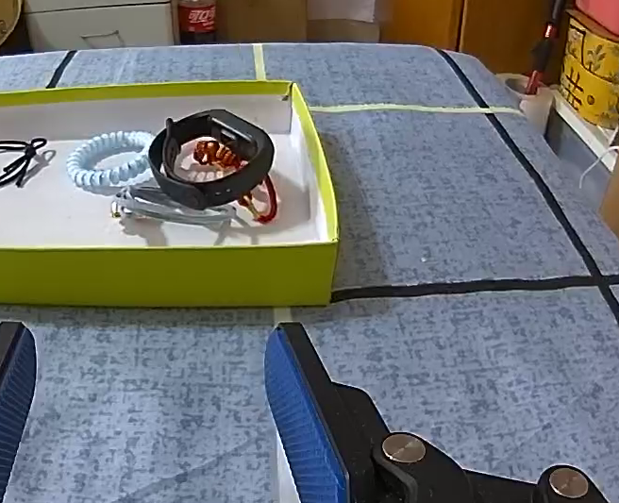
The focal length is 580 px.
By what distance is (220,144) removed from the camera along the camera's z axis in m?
0.292

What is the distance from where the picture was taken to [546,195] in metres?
0.308

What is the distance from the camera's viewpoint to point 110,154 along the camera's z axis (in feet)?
1.023

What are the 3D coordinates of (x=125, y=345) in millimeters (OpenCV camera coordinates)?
(-68, 37, 211)

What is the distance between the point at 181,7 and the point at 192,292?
141.0 cm

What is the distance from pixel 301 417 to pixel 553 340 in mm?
169

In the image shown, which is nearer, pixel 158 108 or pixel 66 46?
pixel 158 108

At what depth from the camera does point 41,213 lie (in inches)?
10.44

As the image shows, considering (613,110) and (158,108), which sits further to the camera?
(613,110)

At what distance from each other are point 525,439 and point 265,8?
61.86 inches

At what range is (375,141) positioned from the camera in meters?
0.343

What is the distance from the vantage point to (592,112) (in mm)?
986

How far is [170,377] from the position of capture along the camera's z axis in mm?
203

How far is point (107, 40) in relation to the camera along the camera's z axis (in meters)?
1.336

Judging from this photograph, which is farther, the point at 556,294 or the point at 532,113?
the point at 532,113

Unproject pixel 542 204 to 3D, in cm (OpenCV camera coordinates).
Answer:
(13.0, -2.2, 30.2)

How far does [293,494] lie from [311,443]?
9.6 cm
